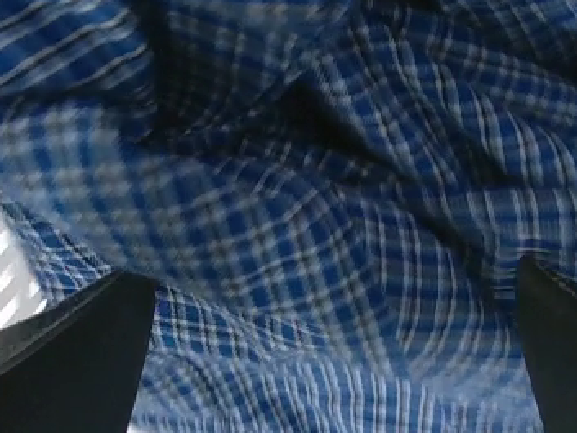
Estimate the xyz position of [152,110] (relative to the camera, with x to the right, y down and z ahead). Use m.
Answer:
(-0.026, -0.021, 0.127)

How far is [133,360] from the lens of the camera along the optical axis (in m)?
0.138

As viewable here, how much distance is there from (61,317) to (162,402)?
9.4cm

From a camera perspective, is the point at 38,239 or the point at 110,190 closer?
the point at 110,190

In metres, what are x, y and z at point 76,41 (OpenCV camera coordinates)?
(-0.037, -0.031, 0.115)

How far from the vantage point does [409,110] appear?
0.466ft

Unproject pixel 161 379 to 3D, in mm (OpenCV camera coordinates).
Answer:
(-37, 47, 191)

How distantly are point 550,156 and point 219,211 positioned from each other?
7.6cm

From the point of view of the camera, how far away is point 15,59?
4.51 inches

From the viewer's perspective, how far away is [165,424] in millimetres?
205

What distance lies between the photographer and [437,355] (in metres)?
0.148

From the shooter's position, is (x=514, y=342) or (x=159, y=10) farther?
(x=514, y=342)

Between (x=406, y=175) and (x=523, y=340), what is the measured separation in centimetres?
4.5

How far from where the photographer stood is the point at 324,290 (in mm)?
134

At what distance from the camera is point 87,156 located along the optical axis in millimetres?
117

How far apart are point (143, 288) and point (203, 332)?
0.96 inches

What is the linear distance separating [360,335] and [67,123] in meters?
0.073

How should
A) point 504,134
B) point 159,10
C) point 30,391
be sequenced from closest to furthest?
point 30,391 → point 159,10 → point 504,134

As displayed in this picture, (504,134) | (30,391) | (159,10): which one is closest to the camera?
(30,391)

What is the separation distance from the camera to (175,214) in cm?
12.4

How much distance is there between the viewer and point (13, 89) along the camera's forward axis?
11.5 cm

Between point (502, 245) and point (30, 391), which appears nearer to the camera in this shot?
point (30, 391)
